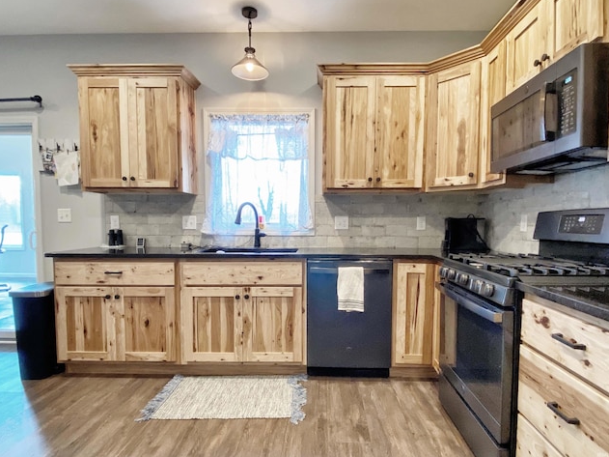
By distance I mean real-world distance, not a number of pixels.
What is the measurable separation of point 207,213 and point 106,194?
92cm

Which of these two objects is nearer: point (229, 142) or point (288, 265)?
point (288, 265)

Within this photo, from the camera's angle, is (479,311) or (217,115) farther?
(217,115)

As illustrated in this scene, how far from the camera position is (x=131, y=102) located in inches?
91.4

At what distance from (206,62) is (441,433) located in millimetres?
3236

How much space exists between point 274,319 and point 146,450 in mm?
1010

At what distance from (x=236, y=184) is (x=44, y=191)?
5.74ft

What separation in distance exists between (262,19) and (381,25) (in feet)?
3.30

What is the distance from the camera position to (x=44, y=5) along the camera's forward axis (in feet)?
7.55

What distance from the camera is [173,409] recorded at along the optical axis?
1.88 meters

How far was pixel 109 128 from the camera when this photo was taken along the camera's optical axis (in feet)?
7.70

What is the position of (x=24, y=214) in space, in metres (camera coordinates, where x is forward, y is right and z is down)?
(3.06, -2.85, -0.15)

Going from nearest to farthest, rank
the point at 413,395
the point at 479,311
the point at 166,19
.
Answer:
the point at 479,311 < the point at 413,395 < the point at 166,19

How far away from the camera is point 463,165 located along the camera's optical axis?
214 cm

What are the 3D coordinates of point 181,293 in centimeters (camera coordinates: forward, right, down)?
(222, -90, 48)

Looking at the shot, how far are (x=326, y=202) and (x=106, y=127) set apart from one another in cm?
187

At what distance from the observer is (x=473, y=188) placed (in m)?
2.11

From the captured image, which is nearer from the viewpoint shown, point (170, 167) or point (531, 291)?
point (531, 291)

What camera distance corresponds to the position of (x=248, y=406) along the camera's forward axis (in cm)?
191

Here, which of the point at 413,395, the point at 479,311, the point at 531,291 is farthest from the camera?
the point at 413,395

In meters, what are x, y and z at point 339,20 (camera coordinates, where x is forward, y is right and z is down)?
(2.47, 0.29, -1.71)

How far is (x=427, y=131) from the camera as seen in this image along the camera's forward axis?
7.59 feet

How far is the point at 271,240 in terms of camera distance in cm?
272
